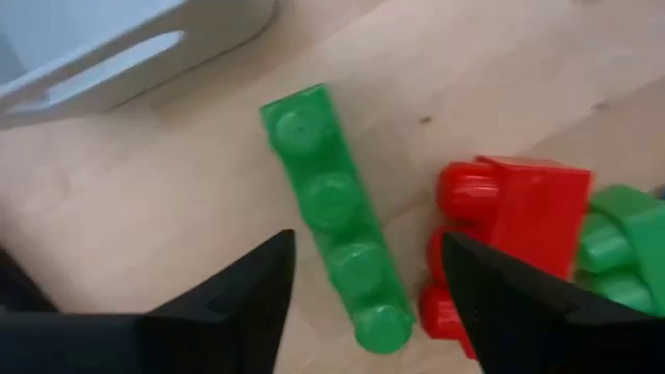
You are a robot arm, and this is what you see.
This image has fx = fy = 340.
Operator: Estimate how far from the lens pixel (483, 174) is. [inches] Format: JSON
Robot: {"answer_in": 5.9}
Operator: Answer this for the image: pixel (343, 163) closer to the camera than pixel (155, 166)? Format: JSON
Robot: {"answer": true}
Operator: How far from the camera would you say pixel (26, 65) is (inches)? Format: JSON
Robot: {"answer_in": 6.2}
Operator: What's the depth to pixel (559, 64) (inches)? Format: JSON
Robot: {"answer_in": 6.2}
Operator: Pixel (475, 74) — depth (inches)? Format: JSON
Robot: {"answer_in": 6.2}
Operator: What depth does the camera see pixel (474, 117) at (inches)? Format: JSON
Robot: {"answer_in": 6.4}
